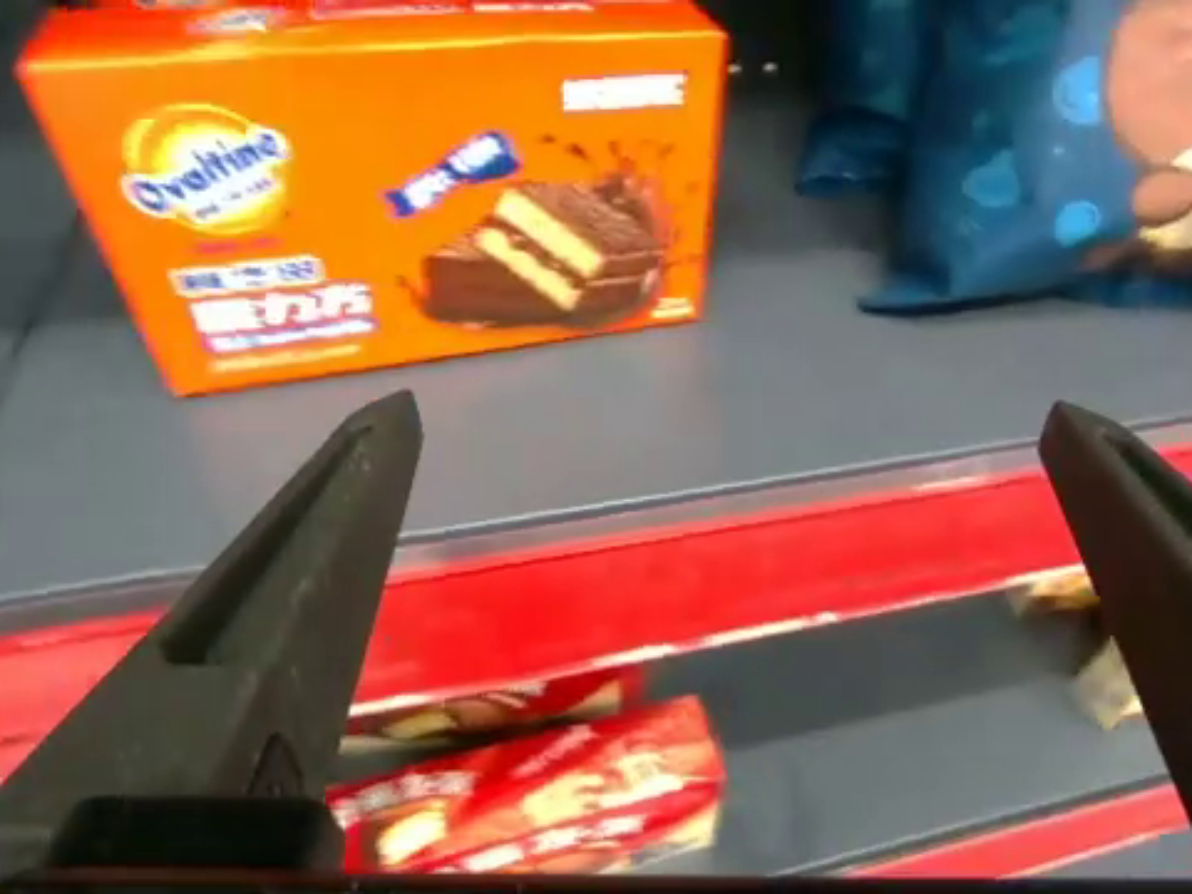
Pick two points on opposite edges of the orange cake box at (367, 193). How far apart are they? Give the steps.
True span ≈ 17.3 cm
Opposite edges: (81, 202), (714, 183)
Apparent span = √((714 - 81)² + (202 - 183)²) = 633 px
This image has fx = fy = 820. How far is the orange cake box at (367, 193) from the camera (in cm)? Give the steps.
Depth = focal length · true span / apparent span = 820 · 17.3 / 633 = 22.4 cm
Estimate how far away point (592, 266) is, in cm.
26.3
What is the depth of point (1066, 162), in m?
0.260
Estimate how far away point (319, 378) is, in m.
0.260
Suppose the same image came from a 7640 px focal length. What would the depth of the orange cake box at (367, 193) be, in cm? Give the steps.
Depth = focal length · true span / apparent span = 7640 · 17.3 / 633 = 208.8 cm
